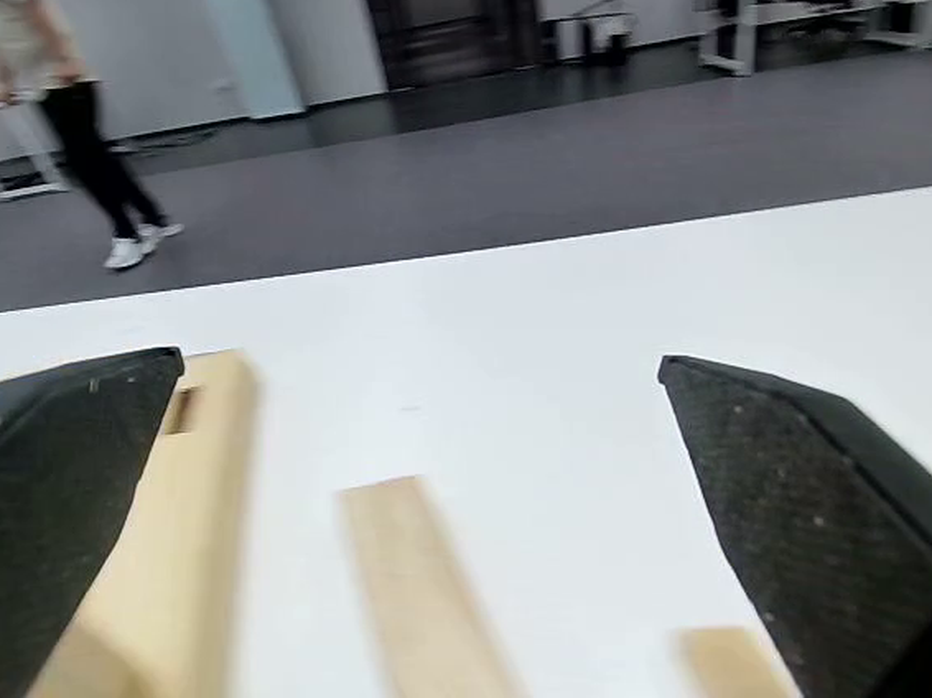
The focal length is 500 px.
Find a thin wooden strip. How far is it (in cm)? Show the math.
Pixel: (440, 652)
Endpoints: (376, 620), (464, 578)
Apparent size = √((464 − 376)² + (620 − 578)²) = 98 px
Physical size ≈ 3.0 cm
Distance = focal length × physical size / apparent size = 500 × 3.0 / 98 = 15.3 cm
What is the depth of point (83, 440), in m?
0.07
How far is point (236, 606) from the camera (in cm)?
18.6
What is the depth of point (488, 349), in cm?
29.3
